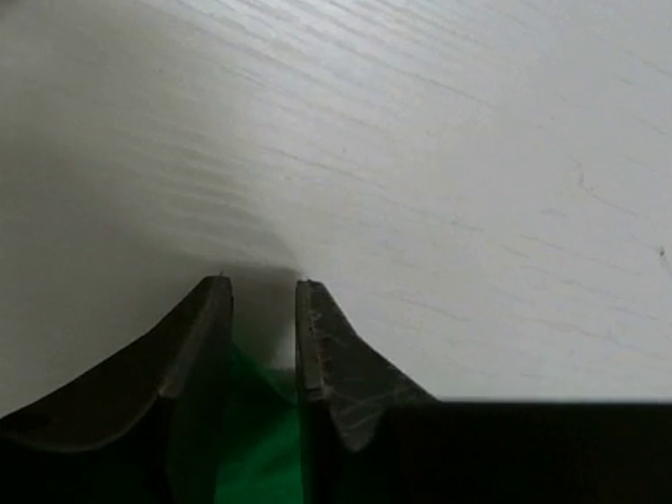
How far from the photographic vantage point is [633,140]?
0.17m

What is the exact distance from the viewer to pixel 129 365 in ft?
0.31

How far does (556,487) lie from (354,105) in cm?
12.0

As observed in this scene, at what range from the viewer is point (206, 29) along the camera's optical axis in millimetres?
131

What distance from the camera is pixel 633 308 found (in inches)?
7.33

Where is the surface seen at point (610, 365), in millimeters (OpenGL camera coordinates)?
(72, -30, -190)

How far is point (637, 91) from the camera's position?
0.542 ft

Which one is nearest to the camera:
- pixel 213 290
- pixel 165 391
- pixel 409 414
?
pixel 409 414

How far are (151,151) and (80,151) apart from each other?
0.01 meters

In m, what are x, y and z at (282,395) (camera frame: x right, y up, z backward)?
(-0.013, -0.033, -0.162)

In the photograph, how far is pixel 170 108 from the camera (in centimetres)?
13.4

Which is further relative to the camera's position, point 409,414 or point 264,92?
point 264,92

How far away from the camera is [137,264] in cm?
14.3

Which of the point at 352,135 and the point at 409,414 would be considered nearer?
the point at 409,414

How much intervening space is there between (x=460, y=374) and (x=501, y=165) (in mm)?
53

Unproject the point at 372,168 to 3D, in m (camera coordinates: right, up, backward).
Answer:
(0.008, 0.018, -0.151)

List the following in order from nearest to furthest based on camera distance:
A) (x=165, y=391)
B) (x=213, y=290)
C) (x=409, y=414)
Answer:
(x=409, y=414) → (x=165, y=391) → (x=213, y=290)

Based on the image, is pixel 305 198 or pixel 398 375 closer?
pixel 398 375

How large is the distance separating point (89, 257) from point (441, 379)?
0.09m

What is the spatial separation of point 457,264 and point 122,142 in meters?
0.08

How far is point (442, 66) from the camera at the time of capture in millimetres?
149

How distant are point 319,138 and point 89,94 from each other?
4.7 cm

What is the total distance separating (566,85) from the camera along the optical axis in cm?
15.9
